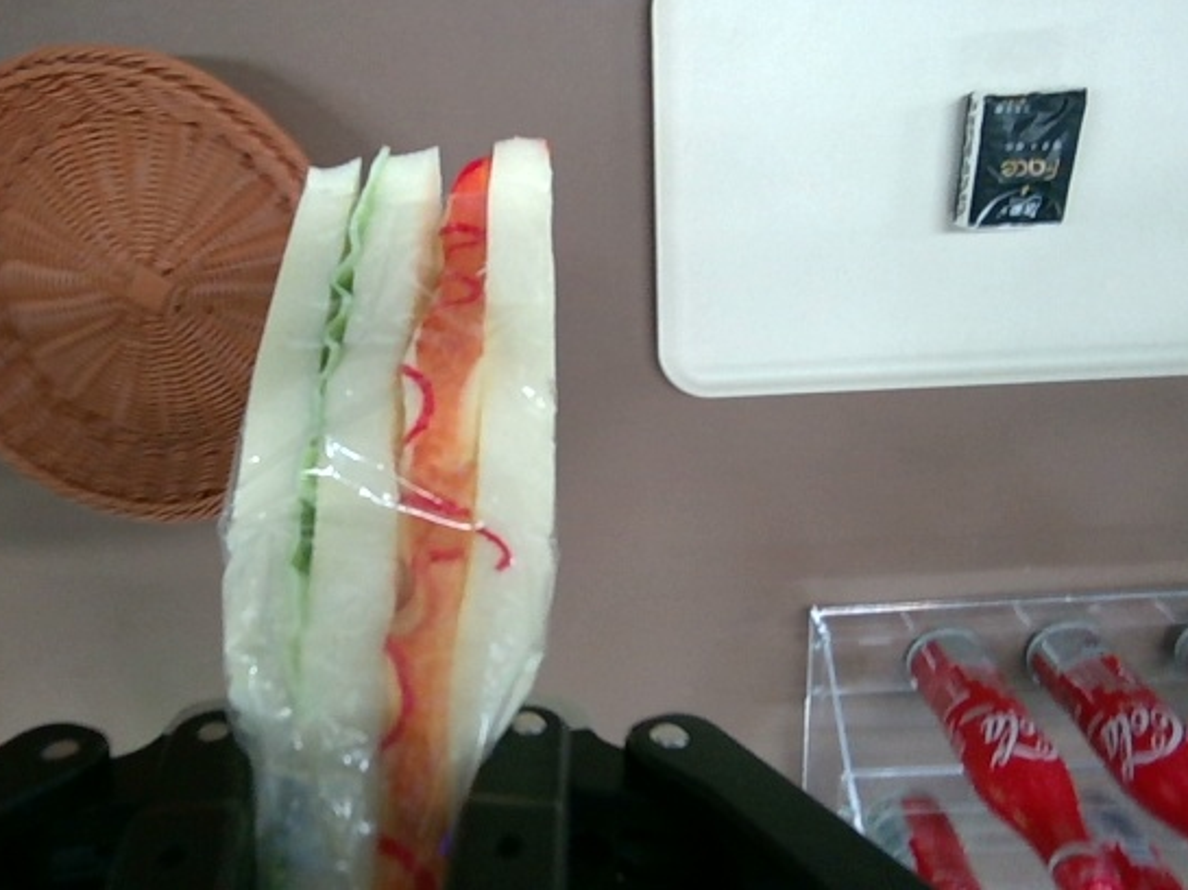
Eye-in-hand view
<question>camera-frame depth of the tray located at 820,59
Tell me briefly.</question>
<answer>48.1 centimetres.</answer>
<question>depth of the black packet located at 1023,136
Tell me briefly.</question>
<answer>46.2 centimetres.</answer>
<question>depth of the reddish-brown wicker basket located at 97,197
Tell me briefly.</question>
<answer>52.6 centimetres.</answer>
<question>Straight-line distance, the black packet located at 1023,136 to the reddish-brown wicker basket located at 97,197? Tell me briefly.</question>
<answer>54.4 centimetres or so.</answer>
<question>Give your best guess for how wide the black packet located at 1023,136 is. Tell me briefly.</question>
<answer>About 5.7 centimetres, judging by the image.</answer>
